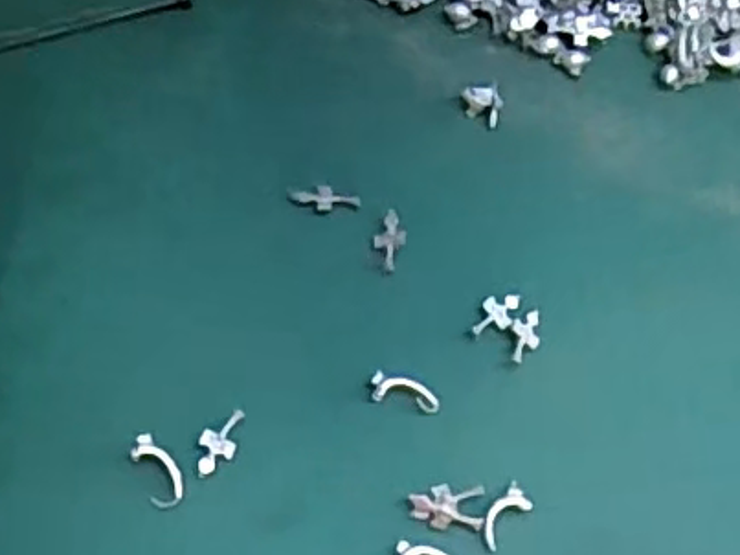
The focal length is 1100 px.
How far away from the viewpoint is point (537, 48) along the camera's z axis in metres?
0.383

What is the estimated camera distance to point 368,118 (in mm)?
366

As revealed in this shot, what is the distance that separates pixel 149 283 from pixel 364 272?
0.066m

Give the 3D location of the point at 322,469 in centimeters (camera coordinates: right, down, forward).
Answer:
(-1.4, 5.4, 31.0)

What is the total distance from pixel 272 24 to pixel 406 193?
0.080 meters

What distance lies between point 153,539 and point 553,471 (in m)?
0.115

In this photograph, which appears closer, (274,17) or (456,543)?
(456,543)

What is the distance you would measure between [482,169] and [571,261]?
4.2 centimetres

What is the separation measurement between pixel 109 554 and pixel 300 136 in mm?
146

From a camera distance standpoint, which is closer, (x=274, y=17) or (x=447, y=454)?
(x=447, y=454)

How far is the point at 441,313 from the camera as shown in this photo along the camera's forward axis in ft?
1.103

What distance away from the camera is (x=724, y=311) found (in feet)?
1.134

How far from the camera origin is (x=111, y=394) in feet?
1.029

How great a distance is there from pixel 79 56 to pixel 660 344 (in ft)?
0.688

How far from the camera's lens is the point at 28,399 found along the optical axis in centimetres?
31.0

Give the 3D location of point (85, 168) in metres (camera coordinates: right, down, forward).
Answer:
(-0.090, -0.035, 0.345)

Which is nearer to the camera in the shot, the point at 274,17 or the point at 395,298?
the point at 395,298

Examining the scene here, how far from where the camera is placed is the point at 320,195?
0.350 metres

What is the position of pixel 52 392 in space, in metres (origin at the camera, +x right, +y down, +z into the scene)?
(-0.092, 0.033, 0.312)

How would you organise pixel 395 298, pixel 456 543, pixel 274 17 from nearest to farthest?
pixel 456 543 → pixel 395 298 → pixel 274 17

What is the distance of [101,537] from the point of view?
29.7 centimetres

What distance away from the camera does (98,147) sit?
35.0cm

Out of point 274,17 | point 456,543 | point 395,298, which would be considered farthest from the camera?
point 274,17
